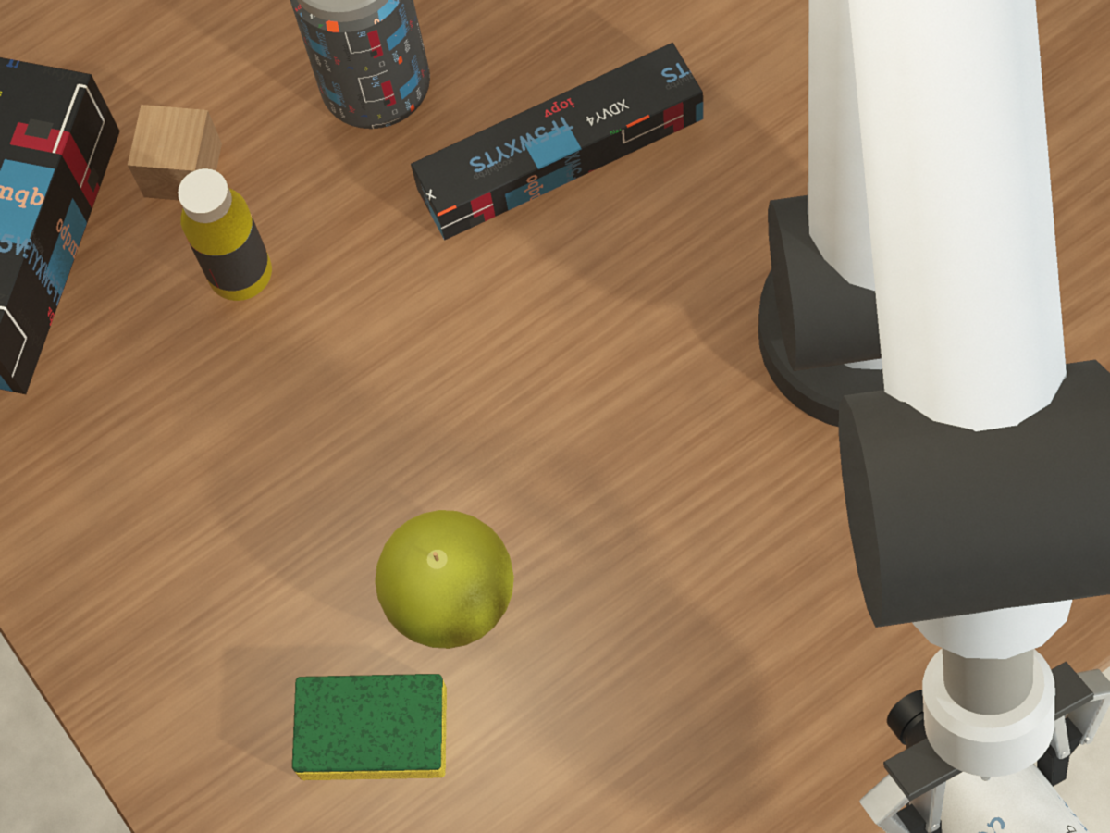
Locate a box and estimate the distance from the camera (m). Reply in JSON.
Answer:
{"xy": [559, 141], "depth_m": 1.422}

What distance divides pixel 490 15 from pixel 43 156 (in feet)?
1.039

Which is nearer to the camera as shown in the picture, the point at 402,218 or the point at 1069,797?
the point at 402,218

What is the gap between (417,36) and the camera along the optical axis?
4.665ft

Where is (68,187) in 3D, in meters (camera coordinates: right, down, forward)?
(-0.311, -0.147, 1.420)

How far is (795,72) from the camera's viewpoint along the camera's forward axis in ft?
4.825

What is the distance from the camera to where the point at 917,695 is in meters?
1.201

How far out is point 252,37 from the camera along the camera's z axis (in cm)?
150.9

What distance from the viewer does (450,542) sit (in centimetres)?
128.5

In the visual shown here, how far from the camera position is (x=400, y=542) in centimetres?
129.3

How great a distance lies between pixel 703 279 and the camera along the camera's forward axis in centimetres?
141.9

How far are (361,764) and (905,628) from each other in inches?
13.06

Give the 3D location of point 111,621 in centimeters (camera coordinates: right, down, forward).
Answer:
(-27.2, 12.5, 135.9)

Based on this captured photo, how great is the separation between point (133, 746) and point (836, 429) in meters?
0.469

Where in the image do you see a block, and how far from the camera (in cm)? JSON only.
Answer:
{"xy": [171, 148], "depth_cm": 143.0}

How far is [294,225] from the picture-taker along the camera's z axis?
145.3 centimetres

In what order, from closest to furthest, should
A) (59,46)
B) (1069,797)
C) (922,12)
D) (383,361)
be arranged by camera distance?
(922,12)
(383,361)
(59,46)
(1069,797)

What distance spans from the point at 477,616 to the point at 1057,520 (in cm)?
45.6

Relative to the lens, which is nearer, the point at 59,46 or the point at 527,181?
the point at 527,181
